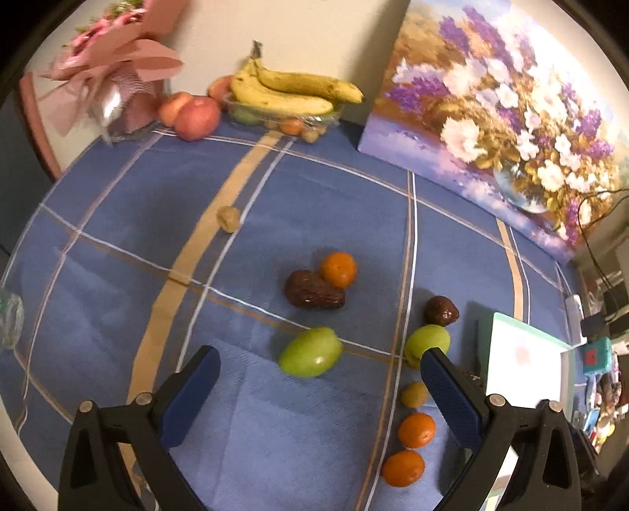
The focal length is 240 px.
The green fruit at x=313, y=352 width?
0.048 metres
camera to the flower painting distance pls
That's 0.224 metres.
What's the camera's distance to the small yellow fruit at x=416, y=394?
Somewhere near 0.186 metres.
distance from camera to the green fruit at x=313, y=352?
The green fruit at x=313, y=352 sits about 0.177 metres away.
